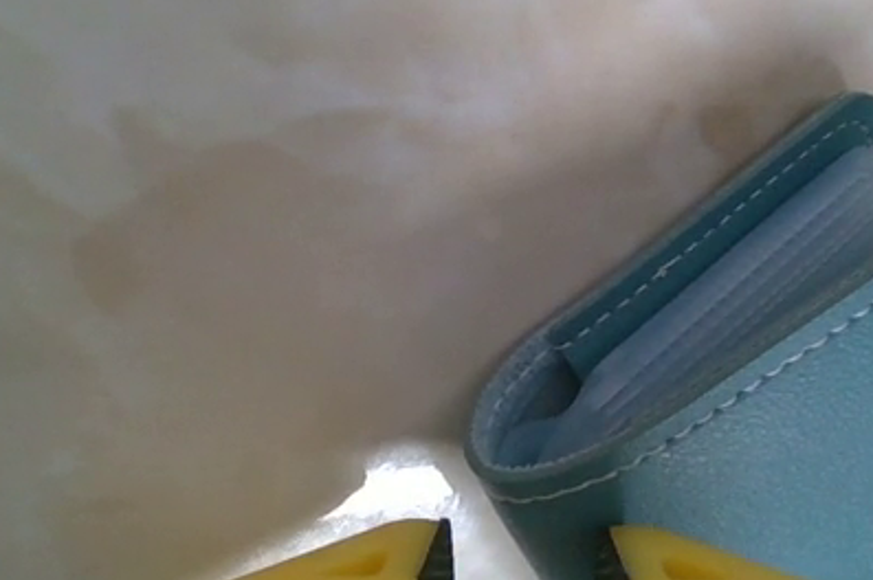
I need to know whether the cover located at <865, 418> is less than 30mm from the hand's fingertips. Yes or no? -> No.
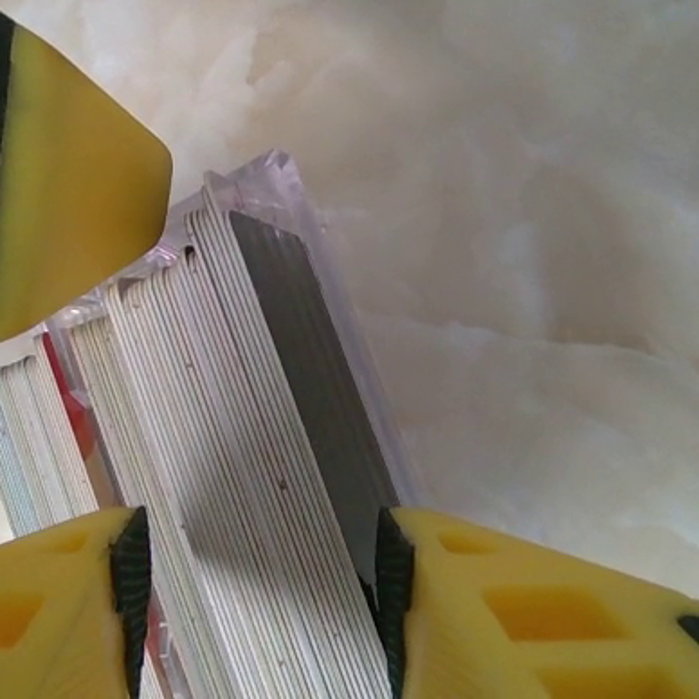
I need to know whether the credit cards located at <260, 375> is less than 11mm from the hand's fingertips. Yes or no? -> No.
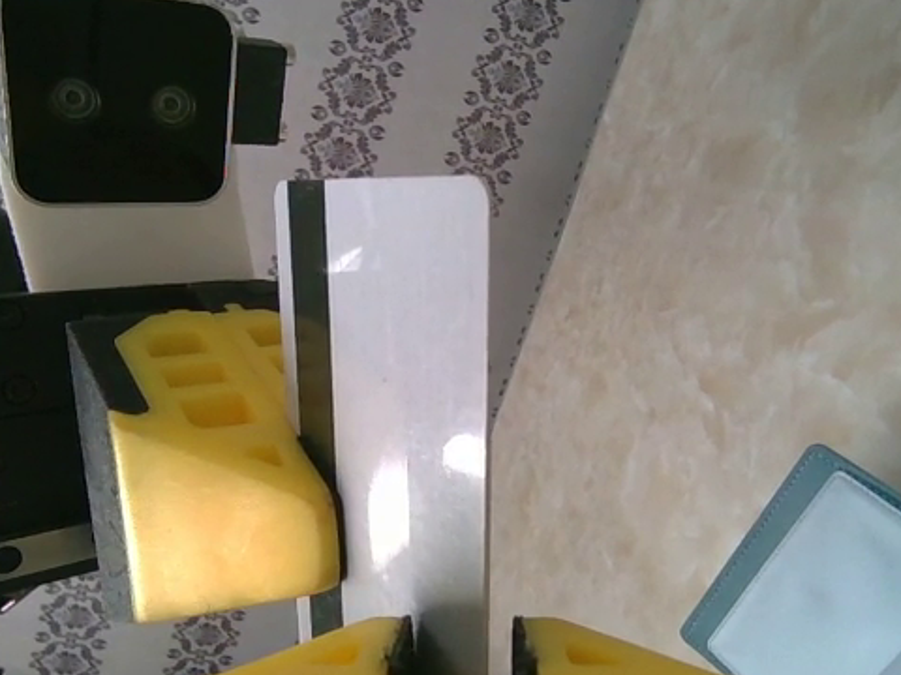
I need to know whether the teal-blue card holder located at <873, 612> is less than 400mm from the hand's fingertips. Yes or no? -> Yes.
